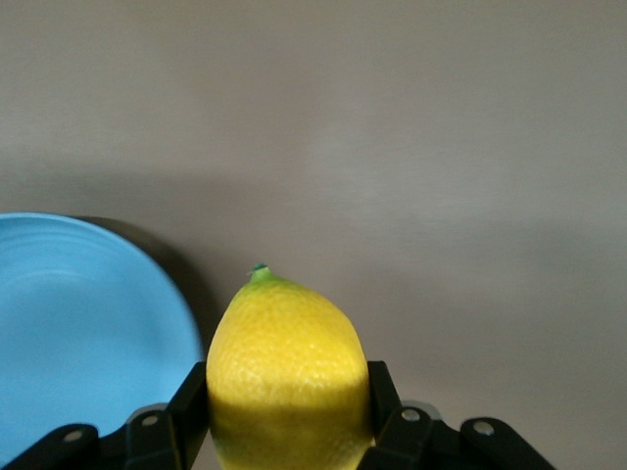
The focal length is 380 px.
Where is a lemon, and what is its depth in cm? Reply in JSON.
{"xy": [288, 389], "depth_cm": 11.8}
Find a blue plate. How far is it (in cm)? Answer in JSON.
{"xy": [101, 342], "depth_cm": 24.5}
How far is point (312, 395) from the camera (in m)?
0.119
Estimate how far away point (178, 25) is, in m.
0.238
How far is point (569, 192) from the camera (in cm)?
27.6
